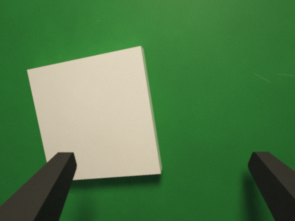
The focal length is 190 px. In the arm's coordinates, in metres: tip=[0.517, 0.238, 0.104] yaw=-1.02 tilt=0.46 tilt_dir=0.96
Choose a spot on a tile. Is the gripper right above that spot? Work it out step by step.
Tile: at (98, 113)
Where the gripper would land: (166, 147)
Offset right in the image ~ -0.042 m
Offset up in the image ~ 0.023 m
Image right, in the arm's axes = (cos(yaw), sin(yaw)) = (cos(-1.02), sin(-1.02)) = (0.523, -0.852)
Image up, in the arm's axes = (-sin(yaw), cos(yaw)) = (0.852, 0.523)
Move = offset right * image right + offset up * image up = -0.042 * (0.523, -0.852) + 0.023 * (0.852, 0.523) = (-0.002, 0.048) m
Target = tip + move = (0.517, 0.238) + (-0.002, 0.048) = (0.515, 0.286) m
Distance to move = sqrt((-0.002)**2 + 0.048**2) = 0.048 m
Lined up (within 0.02 m)? 0.048 >= 0.02, so no
